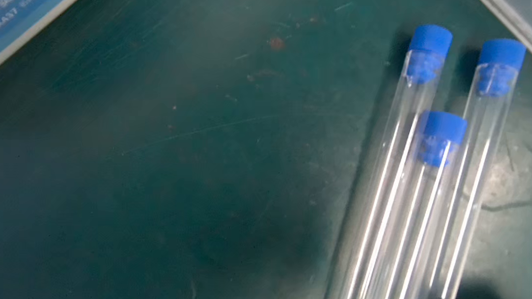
Rotate the picture 270 degrees clockwise. Does the ribbed blue cap @ (445,127) end up above or below the test tube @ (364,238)?
A: above
B: below
=> A
If x increases rightward in the image, is the image x of the test tube minus the image x of the ribbed blue cap @ (445,127) negative or positive?
A: positive
B: negative
=> B
